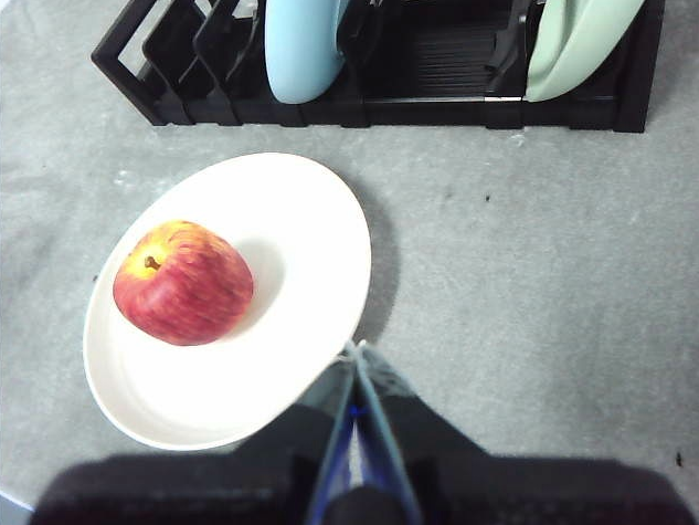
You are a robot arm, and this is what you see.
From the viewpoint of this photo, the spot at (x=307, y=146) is 15.1in away.
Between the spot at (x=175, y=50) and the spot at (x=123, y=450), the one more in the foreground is the spot at (x=123, y=450).
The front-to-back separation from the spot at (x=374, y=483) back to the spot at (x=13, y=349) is 11.4in.
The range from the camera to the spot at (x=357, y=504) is 3.5in.
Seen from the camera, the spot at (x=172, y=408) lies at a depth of 12.0in.
